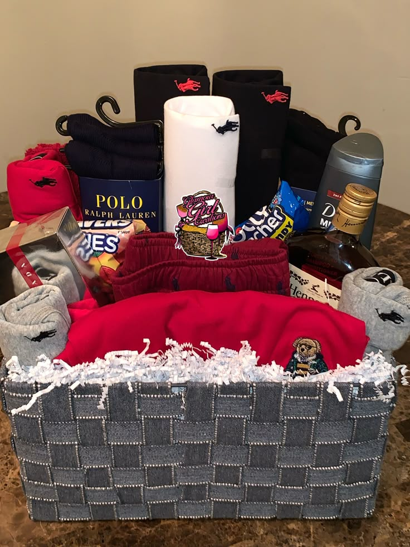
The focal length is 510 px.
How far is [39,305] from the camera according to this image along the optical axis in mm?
490

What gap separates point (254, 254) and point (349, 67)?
40.5 inches

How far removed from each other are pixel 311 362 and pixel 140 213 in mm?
352

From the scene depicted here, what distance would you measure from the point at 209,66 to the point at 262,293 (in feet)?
4.22

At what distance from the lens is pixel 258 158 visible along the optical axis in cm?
77

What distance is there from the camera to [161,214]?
76 cm

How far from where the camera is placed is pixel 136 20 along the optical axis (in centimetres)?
159

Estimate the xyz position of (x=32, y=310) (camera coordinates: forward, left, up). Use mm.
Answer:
(484, 166, -36)

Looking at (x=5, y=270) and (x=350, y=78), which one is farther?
(x=350, y=78)

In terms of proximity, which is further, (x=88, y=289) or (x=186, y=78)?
(x=186, y=78)

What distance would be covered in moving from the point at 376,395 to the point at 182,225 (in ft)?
0.98

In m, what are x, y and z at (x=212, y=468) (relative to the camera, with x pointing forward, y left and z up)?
(0.54, -0.01, -0.21)

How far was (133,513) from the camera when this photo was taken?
0.55m

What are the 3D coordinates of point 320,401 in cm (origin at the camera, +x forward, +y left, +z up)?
(50, -11, -13)

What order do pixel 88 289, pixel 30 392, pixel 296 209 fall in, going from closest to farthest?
1. pixel 30 392
2. pixel 88 289
3. pixel 296 209

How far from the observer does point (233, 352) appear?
510mm

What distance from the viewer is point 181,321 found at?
0.51 metres

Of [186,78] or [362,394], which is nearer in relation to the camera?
[362,394]

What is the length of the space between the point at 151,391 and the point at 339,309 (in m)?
0.22

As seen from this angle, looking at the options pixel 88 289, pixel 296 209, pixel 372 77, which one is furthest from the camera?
pixel 372 77

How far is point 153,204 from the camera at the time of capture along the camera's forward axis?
2.43ft

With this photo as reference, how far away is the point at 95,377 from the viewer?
0.49 metres

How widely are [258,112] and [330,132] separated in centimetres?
16
